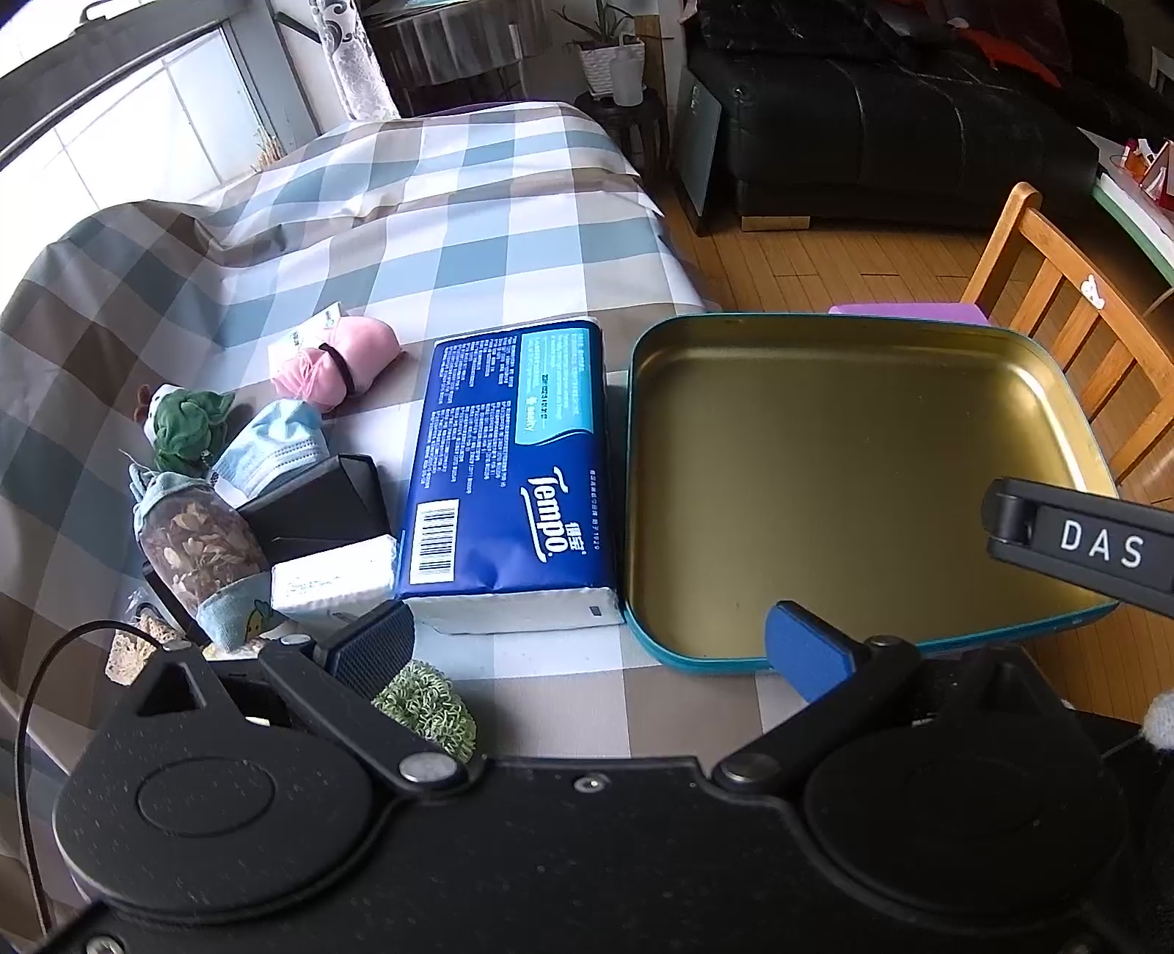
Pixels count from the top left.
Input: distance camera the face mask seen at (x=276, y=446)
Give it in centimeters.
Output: 29.0
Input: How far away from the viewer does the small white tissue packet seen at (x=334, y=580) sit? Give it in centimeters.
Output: 23.0
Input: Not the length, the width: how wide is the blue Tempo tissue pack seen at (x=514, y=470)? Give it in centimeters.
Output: 8.9
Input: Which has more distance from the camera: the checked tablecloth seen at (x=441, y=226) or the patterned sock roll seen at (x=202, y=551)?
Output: checked tablecloth
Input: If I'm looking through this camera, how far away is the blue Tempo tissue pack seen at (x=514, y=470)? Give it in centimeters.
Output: 23.6
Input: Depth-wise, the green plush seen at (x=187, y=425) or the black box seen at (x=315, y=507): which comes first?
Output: black box
